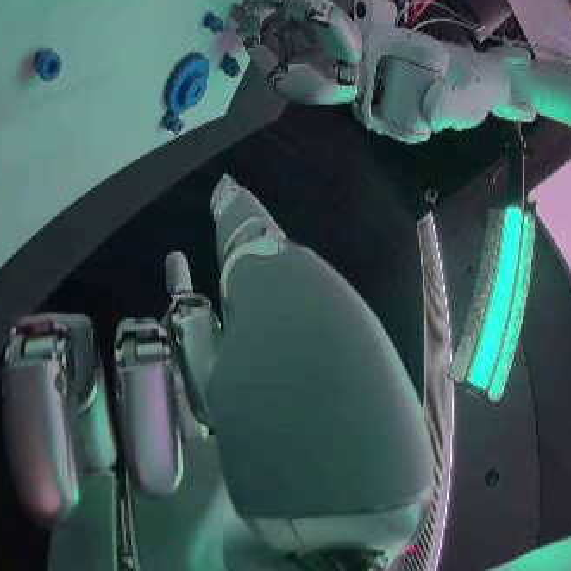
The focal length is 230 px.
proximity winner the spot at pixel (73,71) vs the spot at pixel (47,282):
The spot at pixel (73,71).
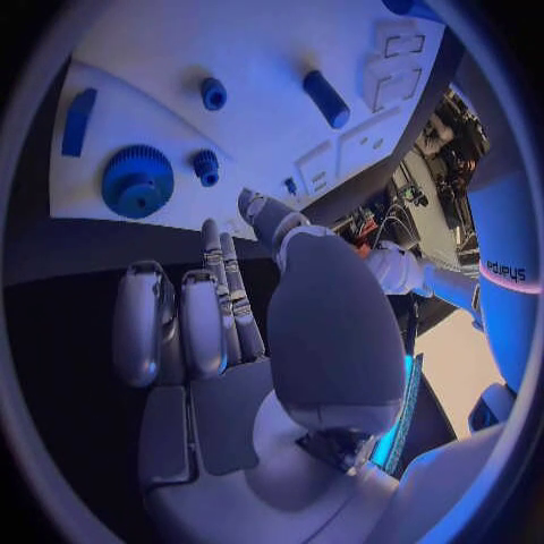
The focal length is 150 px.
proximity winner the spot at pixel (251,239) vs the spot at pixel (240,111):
The spot at pixel (240,111).
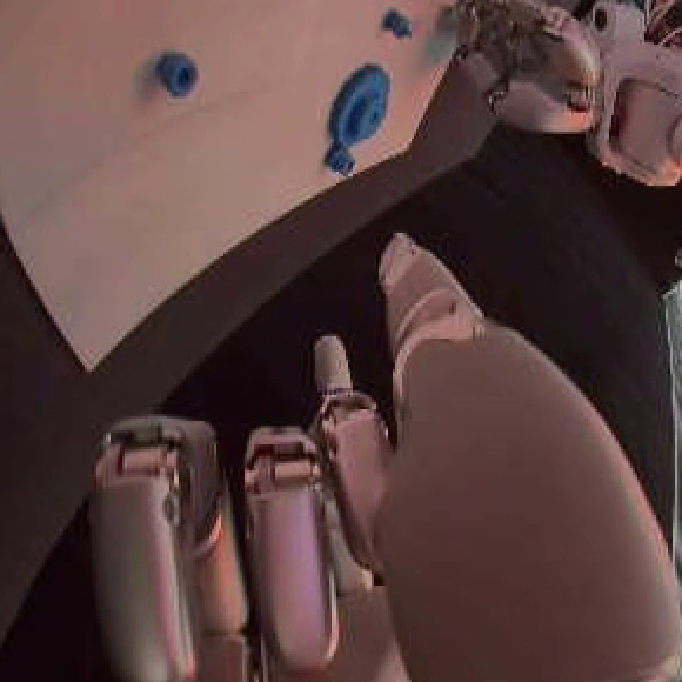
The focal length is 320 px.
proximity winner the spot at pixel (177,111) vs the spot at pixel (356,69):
The spot at pixel (177,111).
